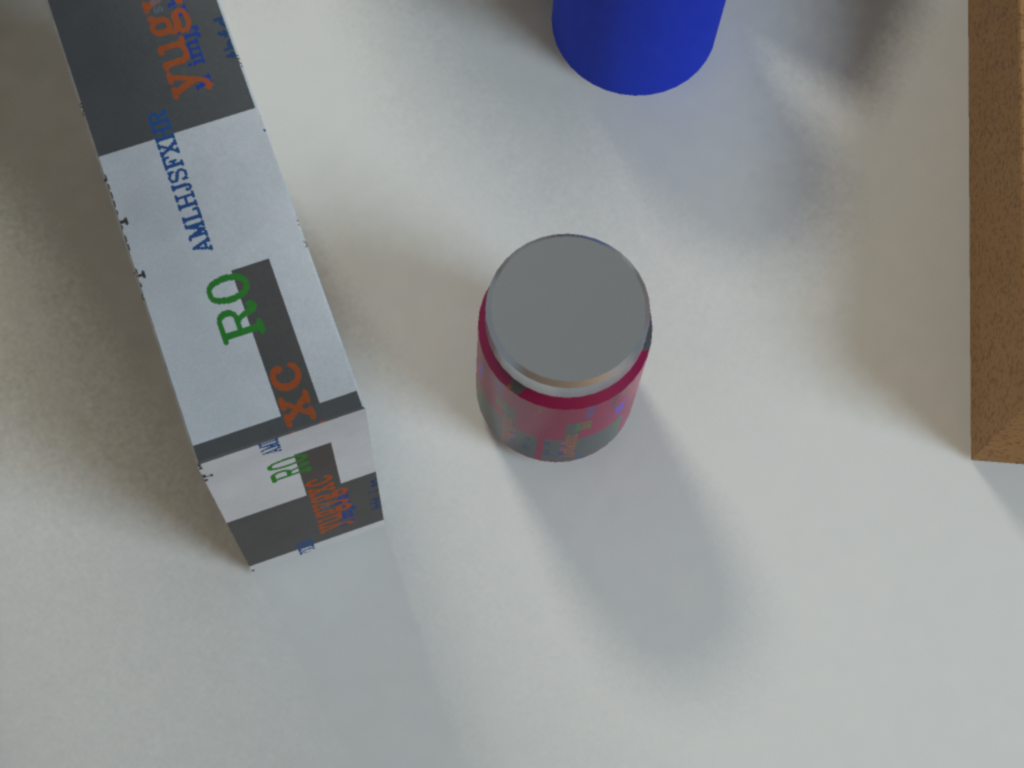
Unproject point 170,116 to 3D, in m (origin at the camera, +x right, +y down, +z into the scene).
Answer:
(-0.116, -0.091, 0.603)

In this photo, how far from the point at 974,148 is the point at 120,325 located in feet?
1.238

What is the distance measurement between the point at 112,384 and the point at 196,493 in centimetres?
6.0

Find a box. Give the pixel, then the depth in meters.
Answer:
(223, 273), 0.585 meters

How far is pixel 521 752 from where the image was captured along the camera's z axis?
0.699 meters

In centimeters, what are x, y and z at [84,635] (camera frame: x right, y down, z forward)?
(-17.1, 10.1, 70.9)

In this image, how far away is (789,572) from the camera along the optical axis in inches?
28.55

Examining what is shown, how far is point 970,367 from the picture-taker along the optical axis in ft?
2.474

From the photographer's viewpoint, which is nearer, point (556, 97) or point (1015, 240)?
point (1015, 240)

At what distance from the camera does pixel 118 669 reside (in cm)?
70.5

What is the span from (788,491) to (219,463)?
0.874 ft

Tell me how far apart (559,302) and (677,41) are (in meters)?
0.158

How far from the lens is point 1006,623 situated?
72.1 centimetres

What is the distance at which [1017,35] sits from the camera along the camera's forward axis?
0.723 m

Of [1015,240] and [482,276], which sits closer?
[1015,240]

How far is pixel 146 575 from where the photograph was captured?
71.7cm

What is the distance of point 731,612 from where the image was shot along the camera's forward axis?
0.719 m

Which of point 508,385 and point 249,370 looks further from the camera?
point 508,385
